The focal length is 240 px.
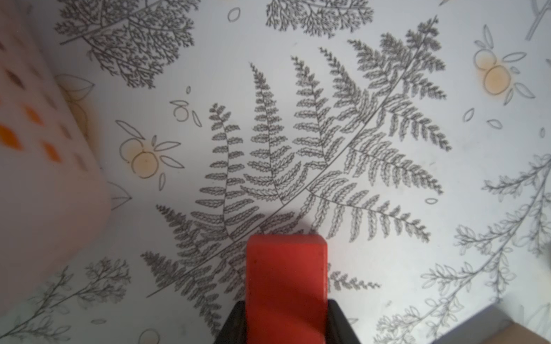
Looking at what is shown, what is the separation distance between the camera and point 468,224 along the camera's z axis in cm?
9.9

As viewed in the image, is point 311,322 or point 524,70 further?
point 524,70

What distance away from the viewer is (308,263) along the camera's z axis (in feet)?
0.269

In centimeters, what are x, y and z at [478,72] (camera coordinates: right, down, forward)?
(8.9, -4.1, 10.2)

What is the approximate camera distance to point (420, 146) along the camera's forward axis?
100 millimetres

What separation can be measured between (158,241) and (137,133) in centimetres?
4.3

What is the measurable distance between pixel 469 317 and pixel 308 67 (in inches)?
4.77

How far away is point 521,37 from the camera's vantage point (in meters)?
0.102

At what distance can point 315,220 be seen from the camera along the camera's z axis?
0.323ft

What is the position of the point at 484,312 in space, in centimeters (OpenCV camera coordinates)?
(9.0, 5.7, 9.7)

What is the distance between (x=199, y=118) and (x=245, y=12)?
4.7 centimetres

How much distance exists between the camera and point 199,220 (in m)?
0.098

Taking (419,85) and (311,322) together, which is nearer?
(311,322)

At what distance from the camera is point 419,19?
0.335ft

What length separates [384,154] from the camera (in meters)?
0.100

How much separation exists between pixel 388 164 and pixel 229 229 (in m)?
0.072

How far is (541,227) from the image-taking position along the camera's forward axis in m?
0.099

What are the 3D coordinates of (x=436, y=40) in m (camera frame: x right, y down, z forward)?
(0.070, -0.054, 0.102)

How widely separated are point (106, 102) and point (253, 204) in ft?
0.237

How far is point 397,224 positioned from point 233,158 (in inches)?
2.92
